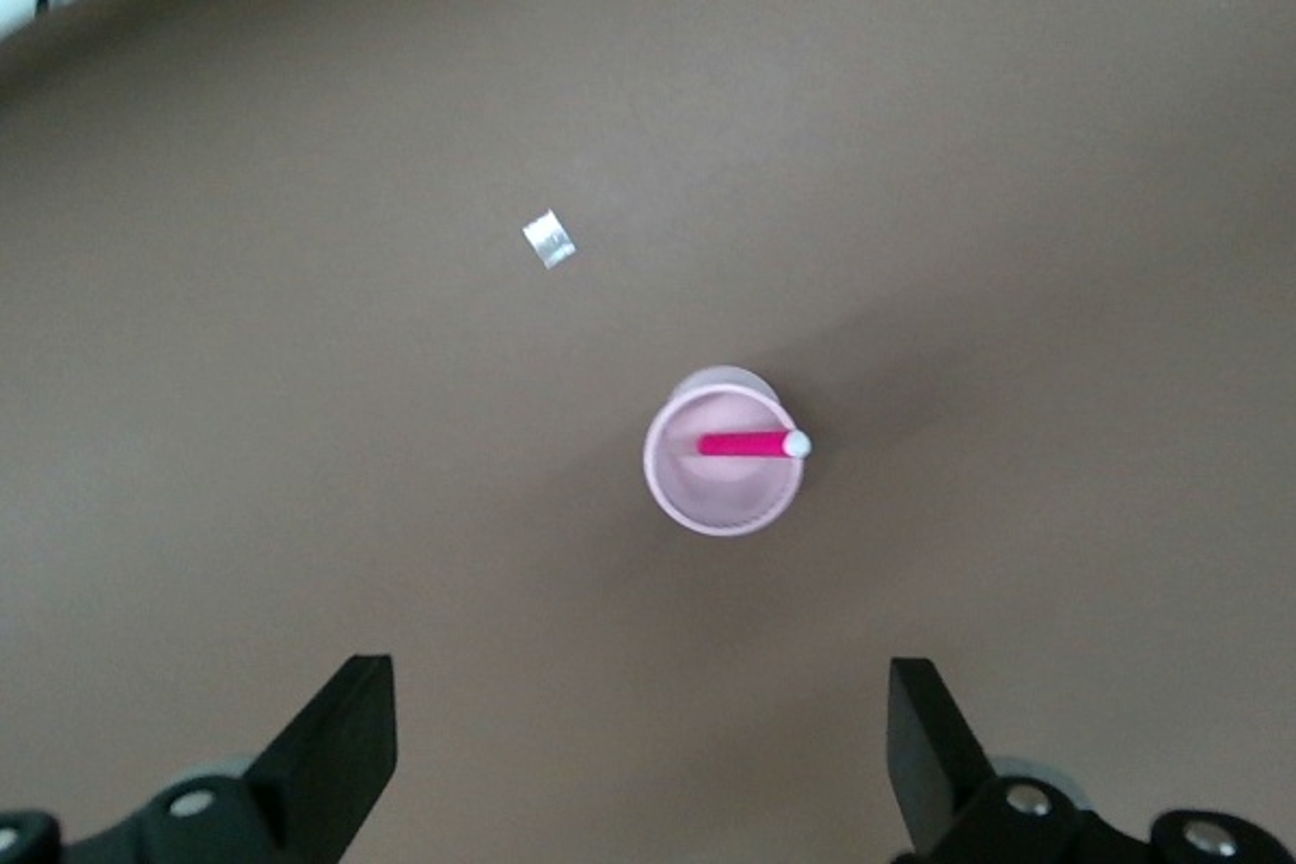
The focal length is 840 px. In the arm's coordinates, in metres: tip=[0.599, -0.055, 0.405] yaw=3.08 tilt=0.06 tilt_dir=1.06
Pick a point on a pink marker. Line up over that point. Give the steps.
Pink marker: pixel (789, 441)
Going straight down, the gripper lands at: (699, 359)
Error right in the image: about 0.052 m
Error up in the image: about -0.031 m
Image right, in the arm's axes = (cos(yaw), sin(yaw)) = (cos(3.08), sin(3.08)) = (-0.998, 0.062)
Image up, in the arm's axes = (-sin(yaw), cos(yaw)) = (-0.062, -0.998)
Move = error right * image right + error up * image up = 0.052 * (-0.998, 0.062) + (-0.031) * (-0.062, -0.998) = (-0.050, 0.034) m
Goal = tip + move = (0.599, -0.055) + (-0.050, 0.034) = (0.549, -0.021) m
Length of the move = sqrt((-0.050)^2 + 0.034^2) = 0.060 m
Already lined up (within 0.02 m)? 0.060 >= 0.02, so no
